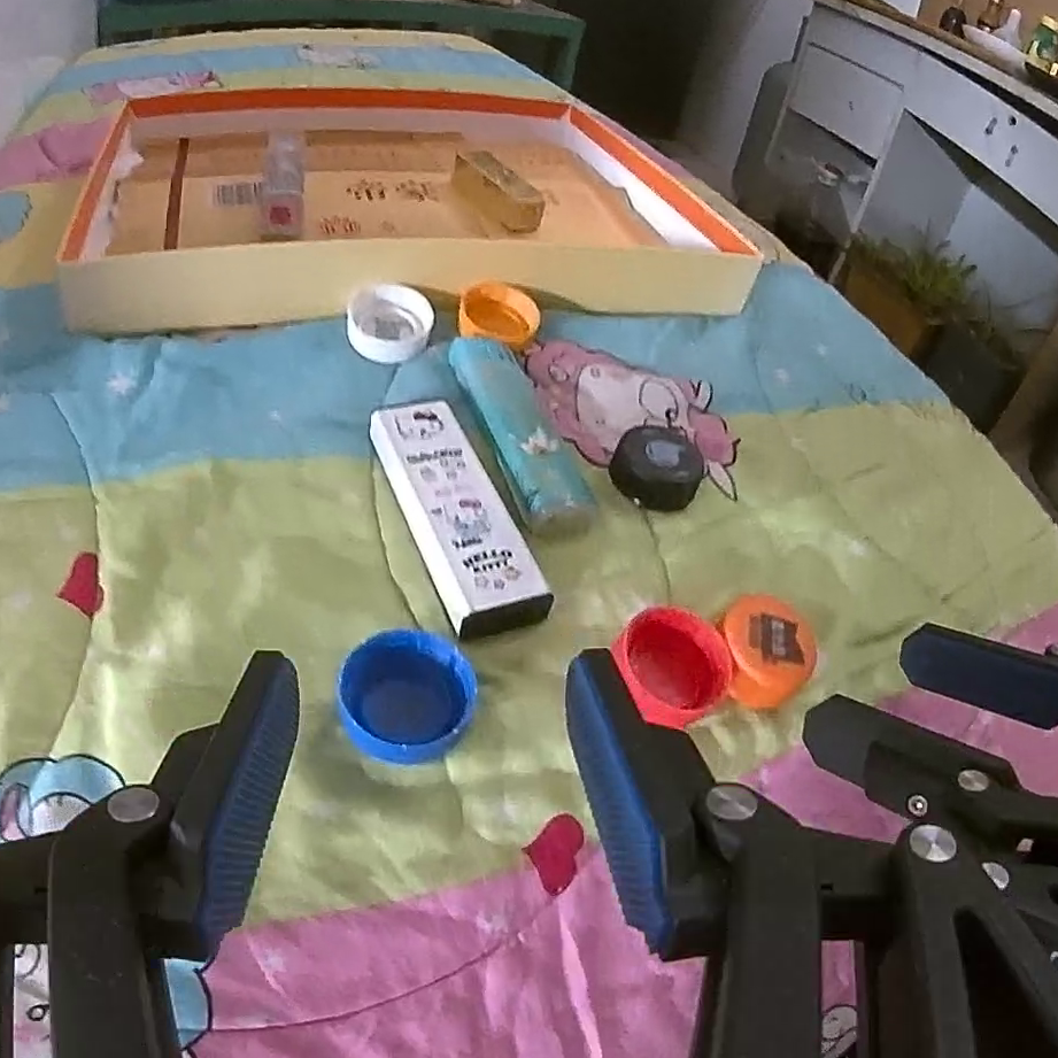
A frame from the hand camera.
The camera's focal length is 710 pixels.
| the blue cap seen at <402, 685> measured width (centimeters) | 3.0 |
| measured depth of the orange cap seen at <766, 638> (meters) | 0.168 |
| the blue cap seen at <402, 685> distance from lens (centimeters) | 15.9 |
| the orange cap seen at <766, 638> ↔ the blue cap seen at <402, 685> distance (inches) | 3.7 |
